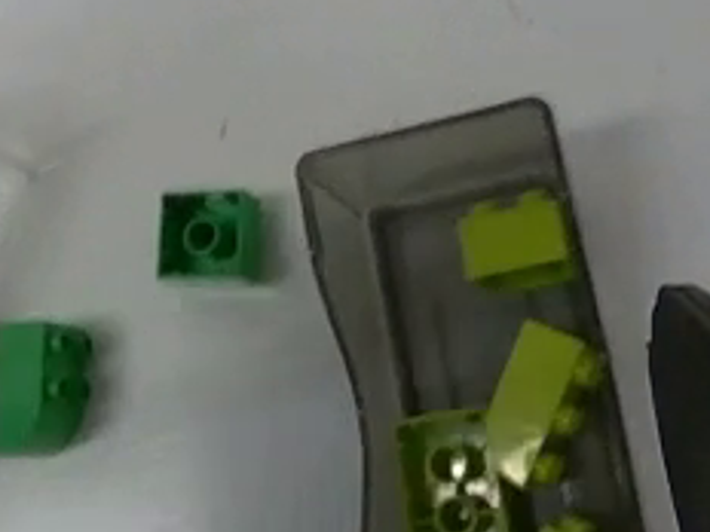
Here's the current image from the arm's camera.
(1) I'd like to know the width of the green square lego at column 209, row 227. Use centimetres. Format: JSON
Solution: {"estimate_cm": 3.6}
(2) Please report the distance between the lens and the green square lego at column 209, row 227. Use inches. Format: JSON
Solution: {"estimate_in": 16.9}
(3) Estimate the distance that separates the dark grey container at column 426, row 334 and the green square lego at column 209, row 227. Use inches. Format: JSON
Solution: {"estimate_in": 3.4}
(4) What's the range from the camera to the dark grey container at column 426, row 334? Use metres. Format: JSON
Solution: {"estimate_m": 0.411}
